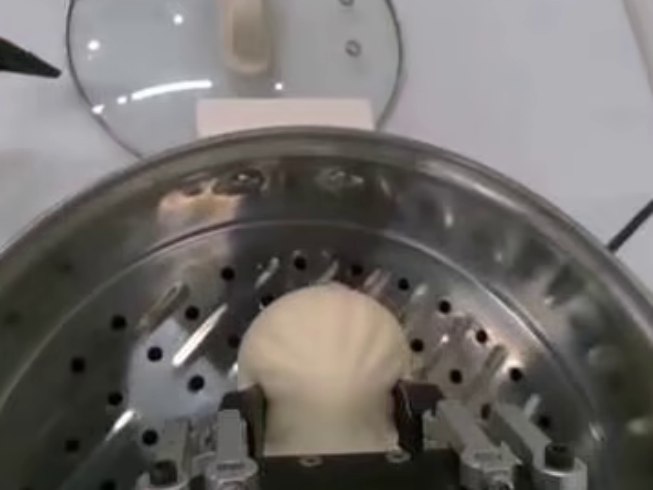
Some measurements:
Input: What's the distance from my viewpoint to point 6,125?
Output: 44.4cm
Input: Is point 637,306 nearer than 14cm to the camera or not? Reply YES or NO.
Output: NO
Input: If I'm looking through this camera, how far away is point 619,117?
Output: 54.6cm
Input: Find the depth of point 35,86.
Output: 46.0cm
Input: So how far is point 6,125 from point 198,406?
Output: 30.9cm
